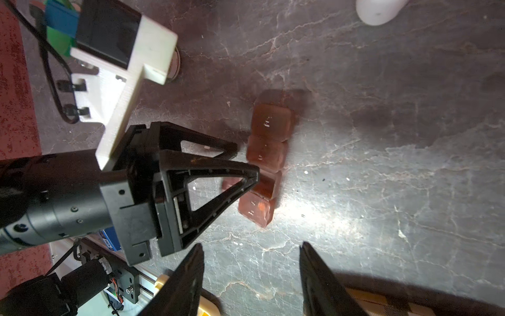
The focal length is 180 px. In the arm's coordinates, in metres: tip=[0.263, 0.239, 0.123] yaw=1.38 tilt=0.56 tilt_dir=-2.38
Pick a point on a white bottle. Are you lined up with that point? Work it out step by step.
White bottle: pixel (377, 12)
Spot straight below the gripper: (293, 188)
Offset right in the image ≈ 0.059 m
Offset up in the image ≈ 0.138 m
Image right, in the arm's axes = (cos(yaw), sin(yaw)) = (cos(1.38), sin(1.38)) = (0.190, 0.982)
Image up, in the arm's axes = (-sin(yaw), cos(yaw)) = (-0.982, 0.190)
Move = offset right × image right + offset up × image up = 0.059 × (0.190, 0.982) + 0.138 × (-0.982, 0.190) = (-0.124, 0.084) m
Target = tip + move = (0.263, 0.239) + (-0.124, 0.084) = (0.139, 0.323) m
Length of the move = √((-0.124)² + 0.084²) = 0.150 m
Lined up (within 0.02 m)? 0.150 ≥ 0.02, so no
